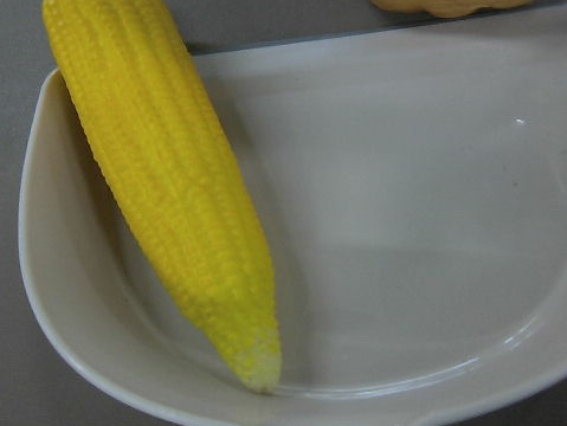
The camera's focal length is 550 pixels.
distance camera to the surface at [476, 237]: 216 mm
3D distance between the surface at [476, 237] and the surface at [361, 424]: 96 mm
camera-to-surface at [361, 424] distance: 154 mm
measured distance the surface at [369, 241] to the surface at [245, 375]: 72 mm
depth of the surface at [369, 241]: 222 mm
